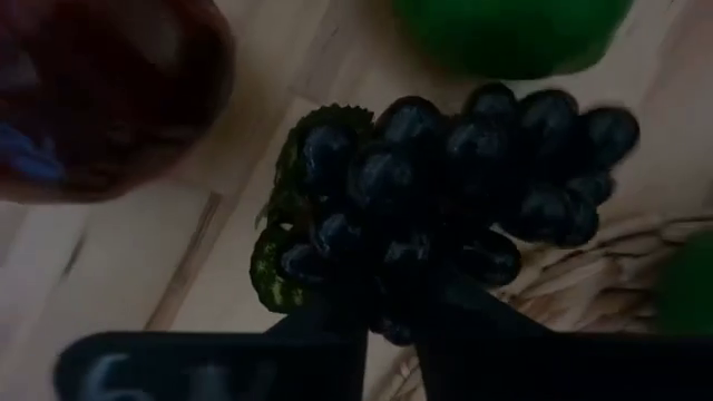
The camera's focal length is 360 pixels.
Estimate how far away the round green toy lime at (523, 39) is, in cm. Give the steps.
Physical span ≈ 5.8 cm
Edge pixels: (416, 39), (611, 39)
Span in pixels = 611 − 416 = 195 px
Depth = focal length × physical span / span in pixels = 360 × 5.8 / 195 = 10.7 cm
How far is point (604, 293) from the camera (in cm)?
15.5
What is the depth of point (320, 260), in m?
0.091
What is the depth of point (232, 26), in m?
0.141
